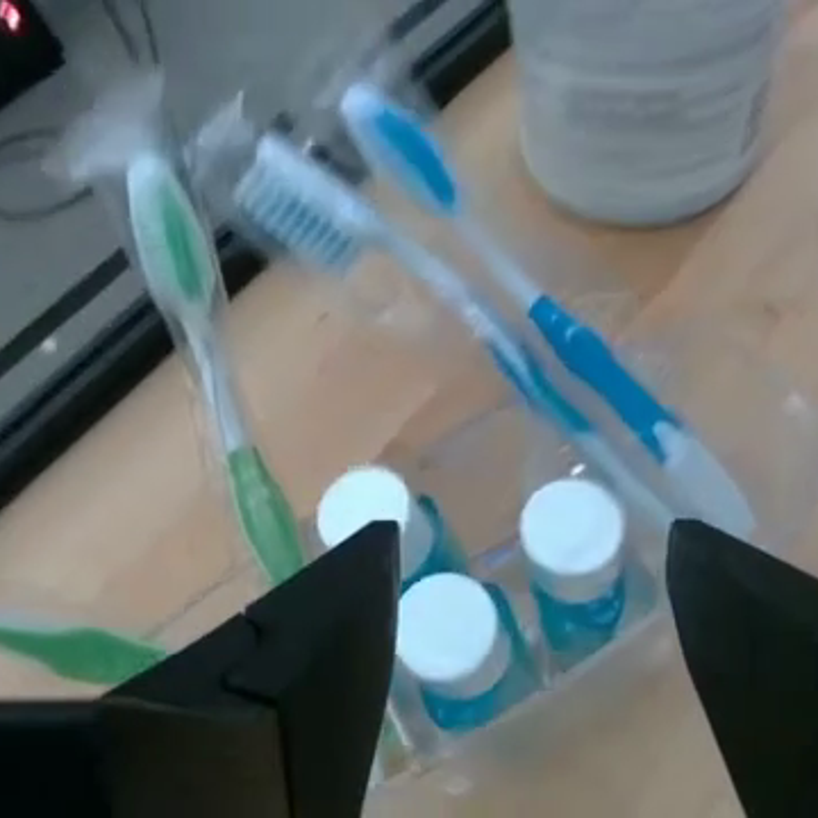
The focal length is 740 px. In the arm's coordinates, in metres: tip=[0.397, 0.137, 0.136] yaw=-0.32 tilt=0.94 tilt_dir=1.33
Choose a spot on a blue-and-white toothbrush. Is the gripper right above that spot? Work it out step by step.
Blue-and-white toothbrush: at (398, 146)
Spot straight below the gripper: (546, 727)
Gap right in the picture ≈ -0.022 m
Gap up in the picture ≈ 0.081 m
Picture right, in the arm's axes = (cos(yaw), sin(yaw)) = (cos(-0.32), sin(-0.32)) = (0.949, -0.315)
Picture up, in the arm's axes = (-sin(yaw), cos(yaw)) = (0.315, 0.949)
Move = gap right * picture right + gap up * picture up = -0.022 * (0.949, -0.315) + 0.081 * (0.315, 0.949) = (0.005, 0.084) m
Goal = tip + move = (0.397, 0.137) + (0.005, 0.084) = (0.402, 0.221) m
Length of the move = sqrt(0.005^2 + 0.084^2) = 0.084 m
Lined up (within 0.02 m)? 0.084 >= 0.02, so no
